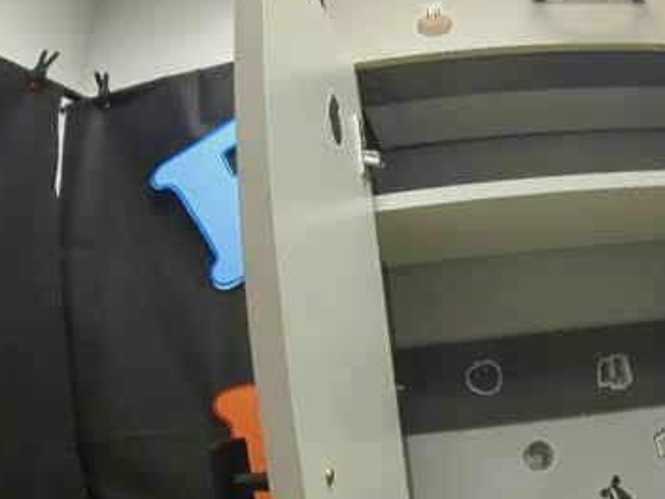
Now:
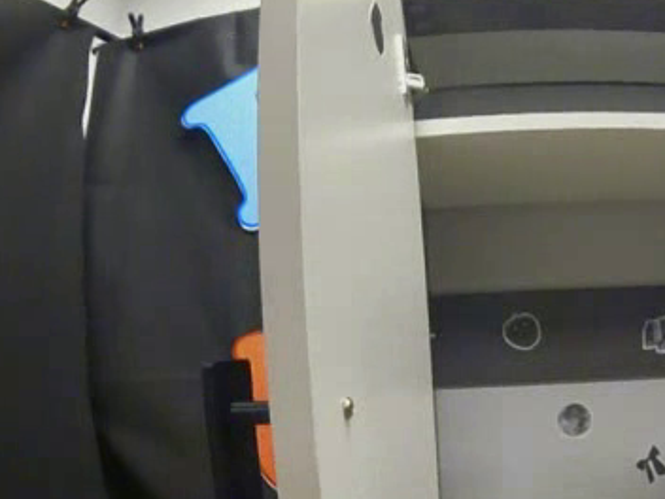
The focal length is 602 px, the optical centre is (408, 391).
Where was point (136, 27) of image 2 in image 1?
[102, 86]
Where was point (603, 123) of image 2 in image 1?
[544, 188]
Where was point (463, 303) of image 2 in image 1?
[427, 354]
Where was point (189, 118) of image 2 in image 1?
[159, 179]
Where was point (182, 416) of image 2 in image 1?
[170, 473]
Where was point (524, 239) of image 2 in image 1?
[480, 290]
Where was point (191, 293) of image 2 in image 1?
[170, 352]
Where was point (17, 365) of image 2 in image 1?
[9, 425]
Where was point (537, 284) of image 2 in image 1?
[495, 332]
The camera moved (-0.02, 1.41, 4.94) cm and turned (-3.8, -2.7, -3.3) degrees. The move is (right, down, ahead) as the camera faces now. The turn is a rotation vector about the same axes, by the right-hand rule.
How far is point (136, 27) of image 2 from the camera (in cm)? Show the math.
Same point in image 1: (102, 86)
Lens distortion: too large to triangulate
Depth ≈ 83.8 cm
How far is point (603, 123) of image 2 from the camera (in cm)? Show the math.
Same point in image 1: (544, 188)
Lens distortion: too large to triangulate
Depth ≈ 38.2 cm
